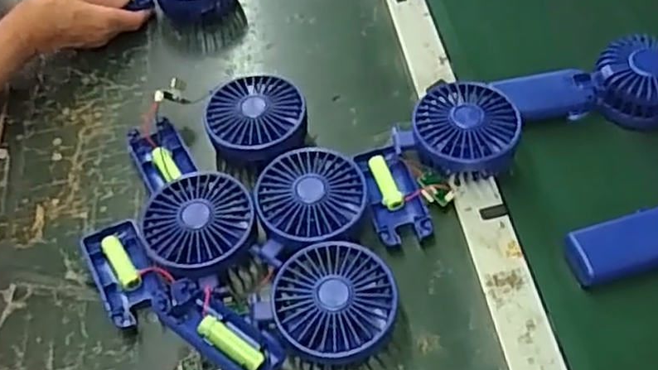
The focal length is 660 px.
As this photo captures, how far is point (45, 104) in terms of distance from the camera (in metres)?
0.645

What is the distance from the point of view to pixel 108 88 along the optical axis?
2.138ft

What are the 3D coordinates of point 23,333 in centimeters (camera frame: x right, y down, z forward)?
(-23.3, 11.4, 50.8)

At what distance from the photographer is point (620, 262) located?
1.659ft

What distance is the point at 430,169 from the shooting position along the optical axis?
1.773 ft

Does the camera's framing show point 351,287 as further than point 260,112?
No

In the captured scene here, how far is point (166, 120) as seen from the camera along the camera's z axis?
1.974 feet

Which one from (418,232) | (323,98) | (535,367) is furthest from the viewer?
(323,98)

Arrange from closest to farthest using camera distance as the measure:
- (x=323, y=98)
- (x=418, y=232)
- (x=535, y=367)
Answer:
1. (x=535, y=367)
2. (x=418, y=232)
3. (x=323, y=98)

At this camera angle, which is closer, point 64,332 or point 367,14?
point 64,332

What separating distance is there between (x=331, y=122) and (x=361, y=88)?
0.150 ft

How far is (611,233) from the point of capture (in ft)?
1.691

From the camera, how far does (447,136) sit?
21.63 inches

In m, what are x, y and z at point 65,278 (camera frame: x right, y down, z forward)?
(-0.212, 0.075, 0.533)

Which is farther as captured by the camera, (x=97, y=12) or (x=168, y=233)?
(x=97, y=12)

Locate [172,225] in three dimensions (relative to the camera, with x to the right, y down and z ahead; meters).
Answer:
(-0.120, 0.031, 0.510)

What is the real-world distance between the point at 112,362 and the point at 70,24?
1.085ft

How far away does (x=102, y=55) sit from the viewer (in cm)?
67.4

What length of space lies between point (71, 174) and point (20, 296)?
12.2cm

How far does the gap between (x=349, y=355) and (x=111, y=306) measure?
18.9 centimetres

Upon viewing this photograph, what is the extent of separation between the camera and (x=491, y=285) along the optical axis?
50.5 centimetres

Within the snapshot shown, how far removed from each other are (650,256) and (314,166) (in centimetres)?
26.5

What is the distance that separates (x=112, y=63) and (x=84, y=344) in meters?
0.299
